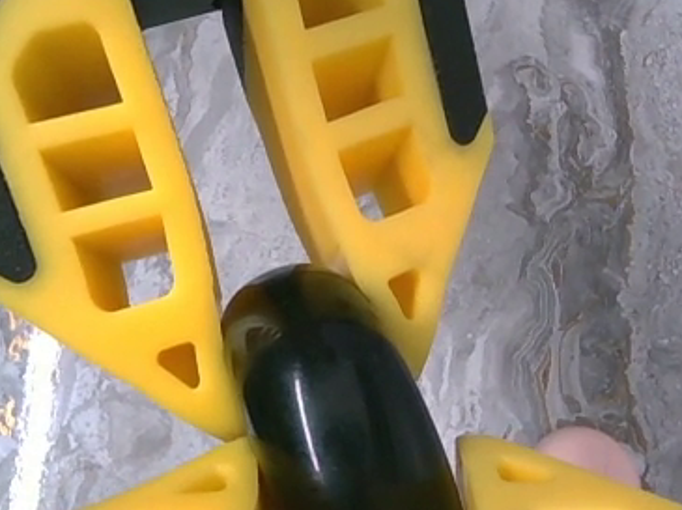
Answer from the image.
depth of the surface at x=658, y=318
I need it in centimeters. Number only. 36.1
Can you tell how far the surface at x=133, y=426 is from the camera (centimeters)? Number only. 33.2
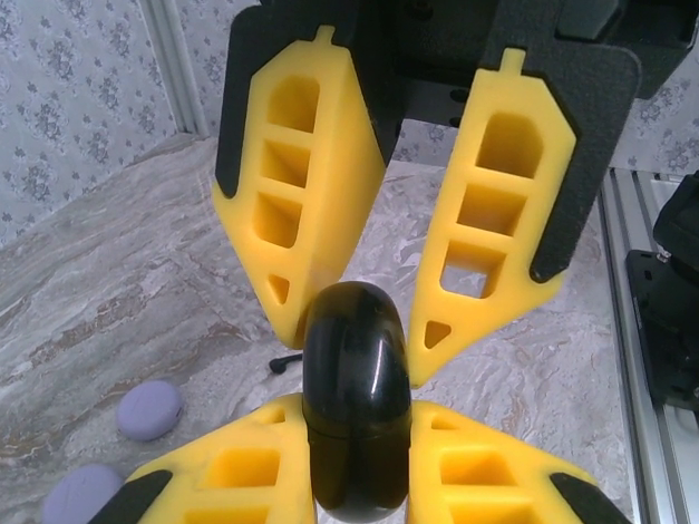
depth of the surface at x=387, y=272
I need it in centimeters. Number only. 48.8
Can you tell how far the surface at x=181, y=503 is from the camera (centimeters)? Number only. 5.8
